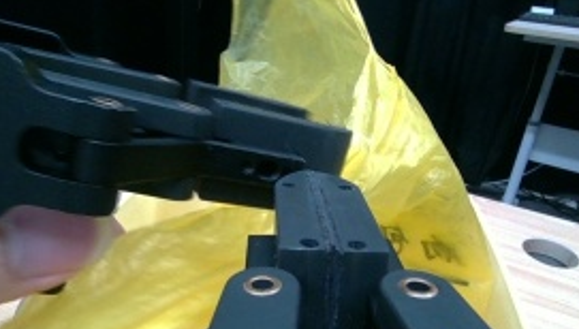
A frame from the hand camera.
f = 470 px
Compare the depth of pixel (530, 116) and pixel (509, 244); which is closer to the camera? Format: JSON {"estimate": "pixel (509, 244)"}
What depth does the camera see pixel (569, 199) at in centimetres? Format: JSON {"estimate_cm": 197.0}
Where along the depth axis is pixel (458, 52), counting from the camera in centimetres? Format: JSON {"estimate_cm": 200.1}
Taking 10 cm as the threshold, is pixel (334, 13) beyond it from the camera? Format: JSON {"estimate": true}
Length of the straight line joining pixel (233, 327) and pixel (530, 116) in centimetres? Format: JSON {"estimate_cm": 184.4}
